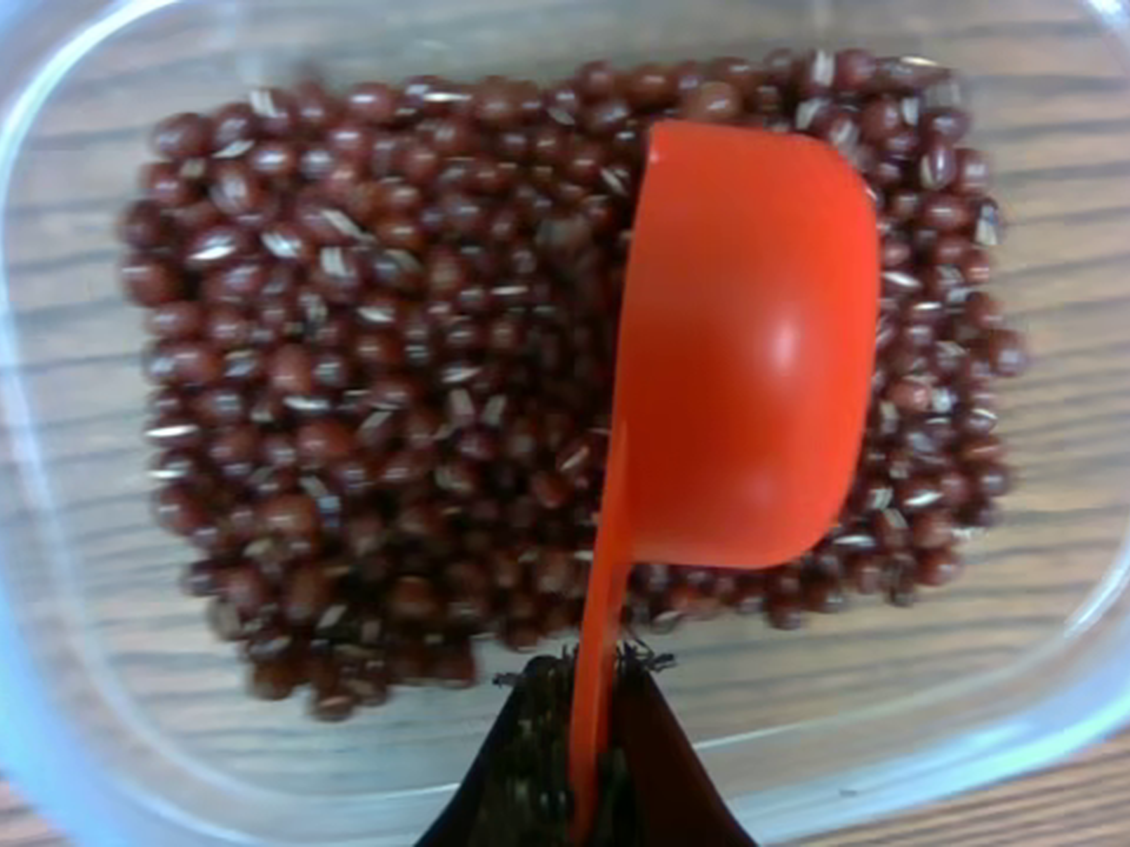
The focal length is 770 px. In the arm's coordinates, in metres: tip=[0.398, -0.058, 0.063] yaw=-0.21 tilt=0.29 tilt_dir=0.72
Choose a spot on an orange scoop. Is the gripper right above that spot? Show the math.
Orange scoop: pixel (749, 295)
Where the gripper would land: (571, 596)
Error right in the image ≈ 0.018 m
Error up in the image ≈ 0.049 m
Image right, in the arm's axes = (cos(yaw), sin(yaw)) = (cos(-0.21), sin(-0.21)) = (0.978, -0.208)
Image up, in the arm's axes = (-sin(yaw), cos(yaw)) = (0.208, 0.978)
Move = error right * image right + error up * image up = 0.018 * (0.978, -0.208) + 0.049 * (0.208, 0.978) = (0.028, 0.044) m
Goal = tip + move = (0.398, -0.058) + (0.028, 0.044) = (0.426, -0.014) m
Distance to move = sqrt(0.028^2 + 0.044^2) = 0.052 m
Lined up (within 0.02 m)? 0.052 >= 0.02, so no
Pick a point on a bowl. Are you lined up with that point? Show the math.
Bowl: pixel (872, 714)
Where the gripper would land: (571, 596)
Error right in the image ≈ 0.078 m
Error up in the image ≈ -0.052 m
Image right, in the arm's axes = (cos(yaw), sin(yaw)) = (cos(-0.21), sin(-0.21)) = (0.978, -0.208)
Image up, in the arm's axes = (-sin(yaw), cos(yaw)) = (0.208, 0.978)
Move = error right * image right + error up * image up = 0.078 * (0.978, -0.208) + (-0.052) * (0.208, 0.978) = (0.065, -0.067) m
Goal = tip + move = (0.398, -0.058) + (0.065, -0.067) = (0.463, -0.125) m
Distance to move = sqrt(0.065^2 + (-0.067)^2) = 0.093 m
Lined up (within 0.02 m)? 0.093 >= 0.02, so no
